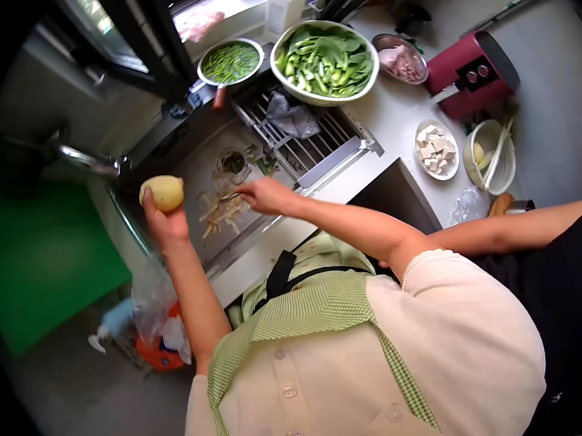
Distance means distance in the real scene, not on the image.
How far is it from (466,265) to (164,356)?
69.6 cm

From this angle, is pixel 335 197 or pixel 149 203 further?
pixel 335 197

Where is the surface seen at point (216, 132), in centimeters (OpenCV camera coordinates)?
(-25.3, -28.4, 68.1)

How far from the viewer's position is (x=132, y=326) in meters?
0.434

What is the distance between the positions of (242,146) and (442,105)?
68.4cm

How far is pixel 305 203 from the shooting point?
0.367 metres

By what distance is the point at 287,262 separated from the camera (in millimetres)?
412

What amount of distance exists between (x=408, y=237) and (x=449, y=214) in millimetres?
470

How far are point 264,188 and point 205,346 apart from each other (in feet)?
0.954

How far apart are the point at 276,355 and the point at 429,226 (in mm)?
707

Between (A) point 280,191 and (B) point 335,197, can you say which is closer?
(A) point 280,191

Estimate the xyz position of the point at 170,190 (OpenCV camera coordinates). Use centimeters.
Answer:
(-21.3, -5.0, 35.0)

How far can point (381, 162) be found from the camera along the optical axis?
0.569 metres

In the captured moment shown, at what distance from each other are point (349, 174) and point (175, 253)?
0.448 metres

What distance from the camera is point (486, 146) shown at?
0.537 m

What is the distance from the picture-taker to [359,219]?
1.085 ft

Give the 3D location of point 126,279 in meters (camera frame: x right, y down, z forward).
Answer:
(-0.426, 0.151, 0.442)

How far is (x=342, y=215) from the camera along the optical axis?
342 mm

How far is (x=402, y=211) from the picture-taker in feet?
2.728

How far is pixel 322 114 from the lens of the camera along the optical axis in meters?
0.603
